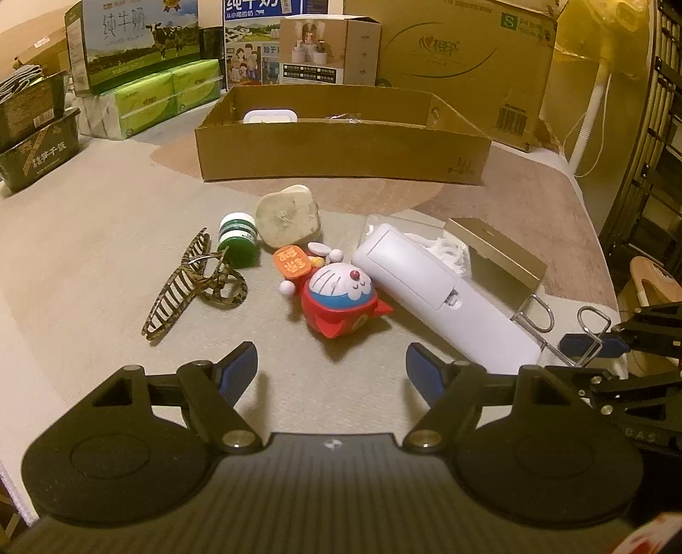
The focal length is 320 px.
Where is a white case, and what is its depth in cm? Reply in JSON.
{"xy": [399, 266], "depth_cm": 19.2}
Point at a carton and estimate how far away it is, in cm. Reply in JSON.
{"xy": [323, 49], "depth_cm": 42.2}
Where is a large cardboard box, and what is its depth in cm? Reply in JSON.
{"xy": [481, 54], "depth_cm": 41.4}
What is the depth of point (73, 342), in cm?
17.2
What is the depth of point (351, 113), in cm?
48.6
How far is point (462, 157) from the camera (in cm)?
33.5
